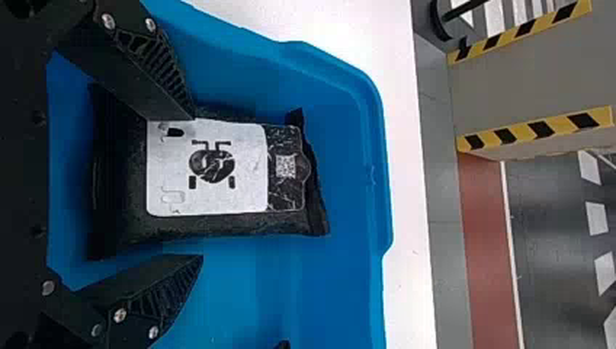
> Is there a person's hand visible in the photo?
No, there is no person's hand in view.
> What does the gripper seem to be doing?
It seems to be picking up or placing a dark packet in a bin.
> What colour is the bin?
The bin is blue.
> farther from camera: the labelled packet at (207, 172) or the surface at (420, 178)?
The surface at (420, 178)
